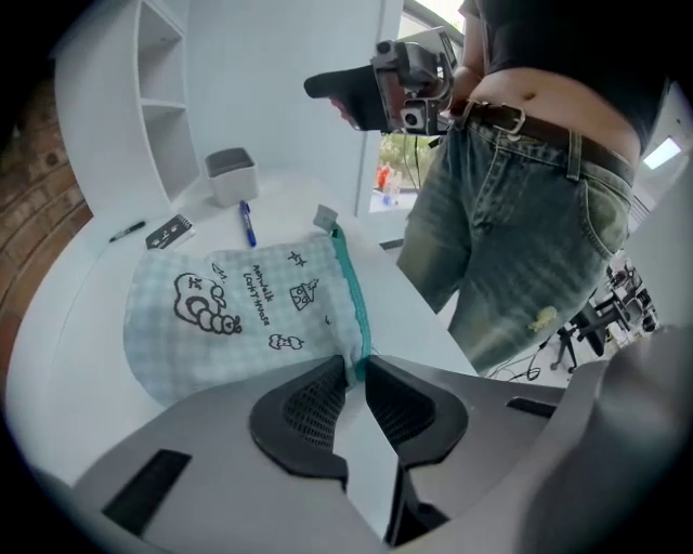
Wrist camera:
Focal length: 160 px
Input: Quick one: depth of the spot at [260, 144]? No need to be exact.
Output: Roughly 20 inches.
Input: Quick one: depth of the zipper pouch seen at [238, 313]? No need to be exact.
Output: Roughly 4 inches.
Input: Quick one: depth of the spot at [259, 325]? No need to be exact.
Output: Roughly 5 inches.
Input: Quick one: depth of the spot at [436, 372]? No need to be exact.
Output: Roughly 3 inches.
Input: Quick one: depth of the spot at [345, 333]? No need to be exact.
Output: Roughly 4 inches.
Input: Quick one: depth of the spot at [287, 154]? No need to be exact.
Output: Roughly 23 inches.
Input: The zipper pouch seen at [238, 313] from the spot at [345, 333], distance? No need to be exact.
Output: Roughly 3 inches.
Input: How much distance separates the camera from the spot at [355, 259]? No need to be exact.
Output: Roughly 7 inches.
